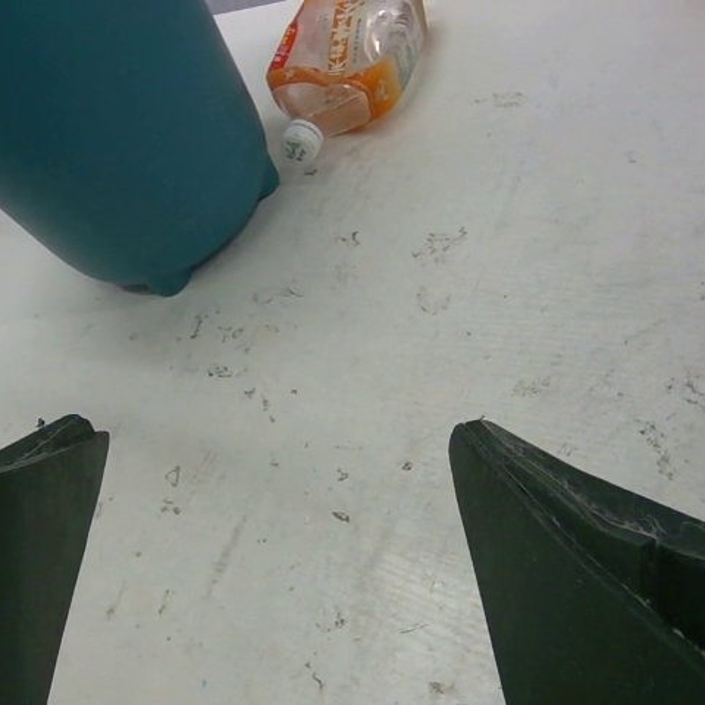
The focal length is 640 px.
Would a move to the left bring the gripper in line with the teal bin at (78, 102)? (yes/no)
Yes
Depth to the teal bin, please. (Unit: inches)
14.7
